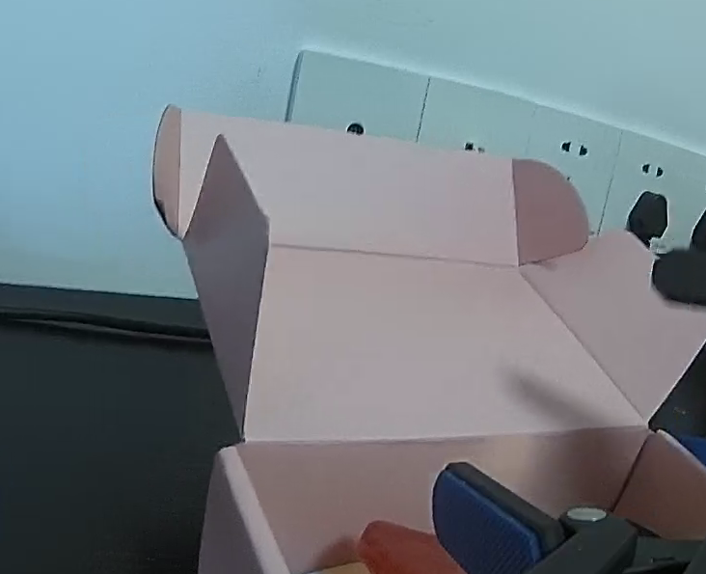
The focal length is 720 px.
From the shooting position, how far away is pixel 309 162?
30.5 cm

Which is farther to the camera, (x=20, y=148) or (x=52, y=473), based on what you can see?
(x=20, y=148)

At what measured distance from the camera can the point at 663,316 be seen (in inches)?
11.48

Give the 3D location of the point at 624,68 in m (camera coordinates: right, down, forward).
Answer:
(0.212, -0.163, 0.507)

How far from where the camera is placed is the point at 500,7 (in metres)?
0.456

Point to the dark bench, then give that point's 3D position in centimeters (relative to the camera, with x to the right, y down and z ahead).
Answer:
[17,402], at (-14.1, 5.0, 28.1)

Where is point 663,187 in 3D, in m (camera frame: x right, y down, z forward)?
(0.257, -0.080, 0.550)

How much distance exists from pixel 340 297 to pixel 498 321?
0.227ft

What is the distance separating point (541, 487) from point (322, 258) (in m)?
0.127

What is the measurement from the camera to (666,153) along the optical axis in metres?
0.540

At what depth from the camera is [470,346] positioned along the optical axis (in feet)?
0.902

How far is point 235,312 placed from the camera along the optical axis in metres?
0.205

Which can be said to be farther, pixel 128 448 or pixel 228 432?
pixel 228 432

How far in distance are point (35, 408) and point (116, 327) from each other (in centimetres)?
9.0

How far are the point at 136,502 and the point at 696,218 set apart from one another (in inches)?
20.44

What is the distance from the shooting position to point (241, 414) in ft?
0.655

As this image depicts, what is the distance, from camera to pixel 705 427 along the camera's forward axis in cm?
43.1

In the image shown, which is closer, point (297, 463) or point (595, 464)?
point (297, 463)
